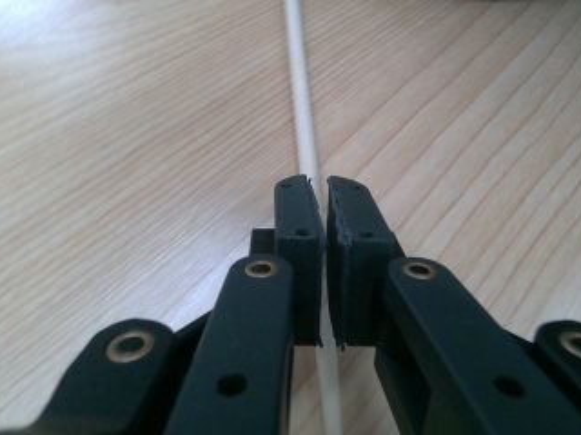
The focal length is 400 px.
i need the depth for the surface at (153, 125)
12.7 cm

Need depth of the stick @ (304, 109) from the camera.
13.2 cm

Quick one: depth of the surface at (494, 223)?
12.2 cm

